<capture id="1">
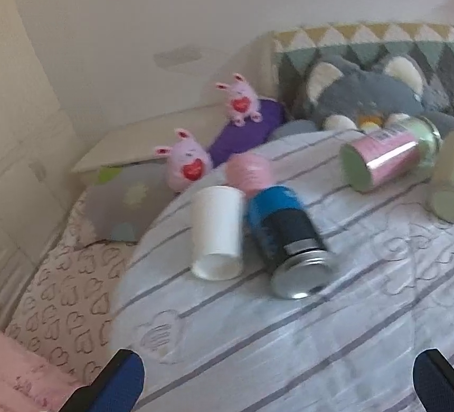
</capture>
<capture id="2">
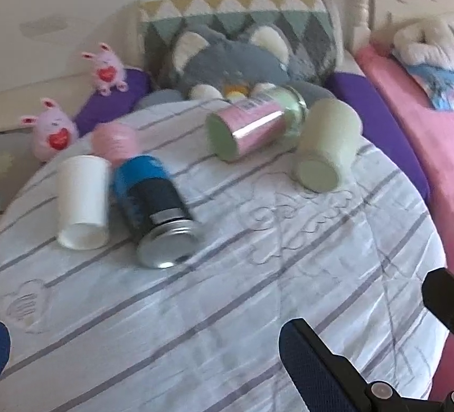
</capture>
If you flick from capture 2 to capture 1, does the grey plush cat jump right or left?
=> right
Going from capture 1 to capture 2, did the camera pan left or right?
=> right
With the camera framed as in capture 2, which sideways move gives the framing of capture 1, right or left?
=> left
